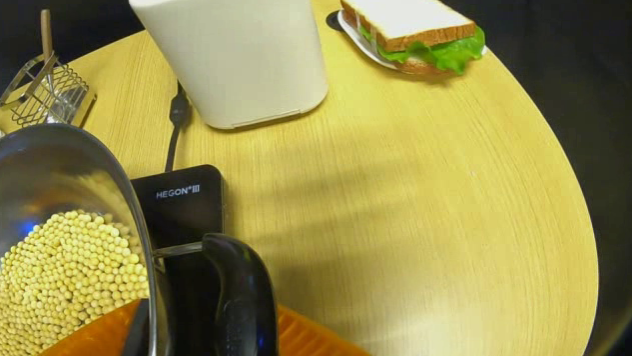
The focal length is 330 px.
Along the viewing direction, how far away is the sandwich at (411, 31)? Answer in a sentence. Answer: From where the picture was taken, the sandwich at (411, 31) is about 25.9 centimeters away.
Is the wood-grain desk at (433, 216) more than 43 centimeters from where the picture was taken? Answer: no
Report the depth value at the white toaster at (229, 26). Answer in a sentence. Answer: The white toaster at (229, 26) lies at roughly 19.0 centimeters from the camera.
Does the gap between the lens and the black induction cooktop at (182, 206) exceed 38 centimeters? Answer: no
Is the point at (245, 131) nearer to the camera than the point at (200, 198), or the other way round? Answer in a sentence. Answer: Between the point at (200, 198) and the point at (245, 131), the one more in the foreground is the point at (200, 198).
What's farther from the viewpoint: the point at (296, 137) or the point at (172, 231)? Answer in a sentence. Answer: Seen from the camera, of the point at (296, 137) and the point at (172, 231) the further one is the point at (296, 137).
